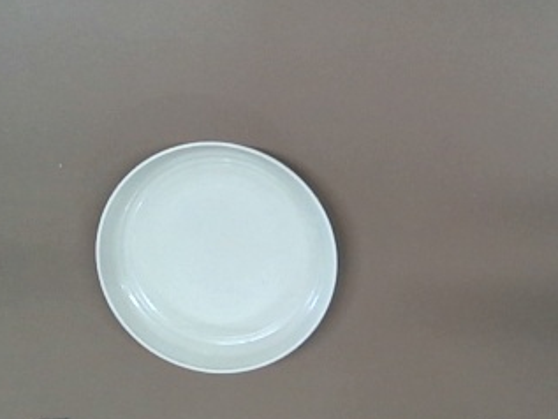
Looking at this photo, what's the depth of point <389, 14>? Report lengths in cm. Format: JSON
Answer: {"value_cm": 52.6}
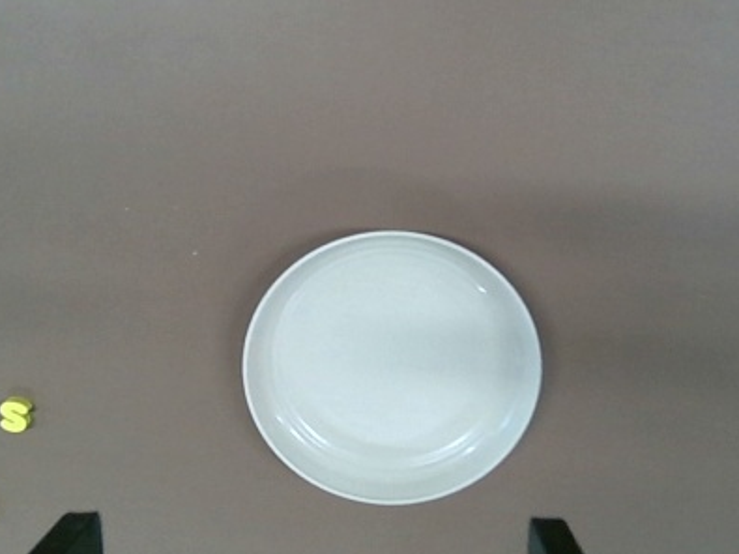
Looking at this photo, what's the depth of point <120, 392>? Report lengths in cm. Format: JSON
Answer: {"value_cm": 52.1}
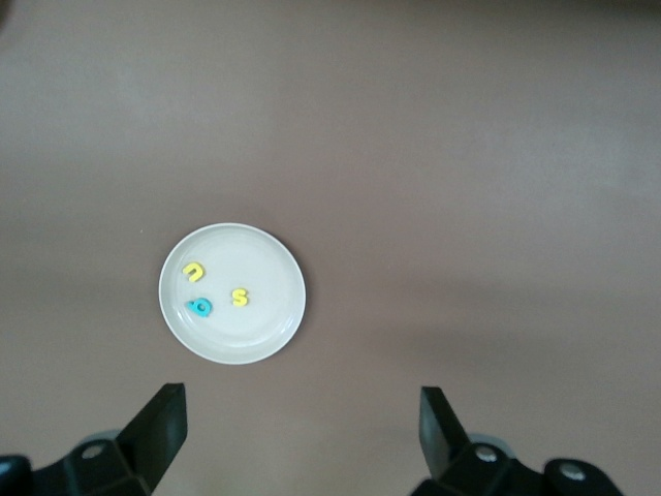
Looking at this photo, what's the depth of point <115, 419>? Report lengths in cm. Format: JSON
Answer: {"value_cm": 60.1}
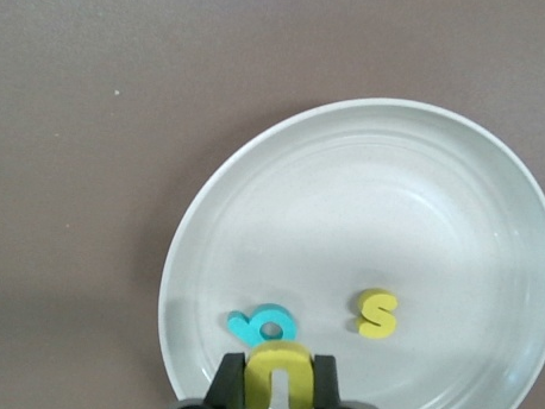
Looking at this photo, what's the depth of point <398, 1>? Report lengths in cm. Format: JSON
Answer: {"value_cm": 21.8}
